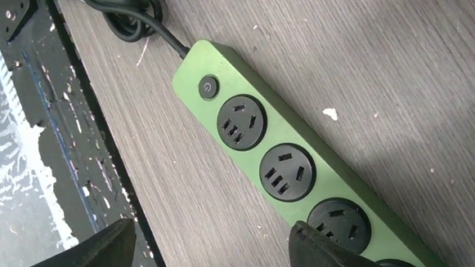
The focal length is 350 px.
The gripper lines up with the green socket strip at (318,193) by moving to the right.
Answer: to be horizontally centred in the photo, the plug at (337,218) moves left.
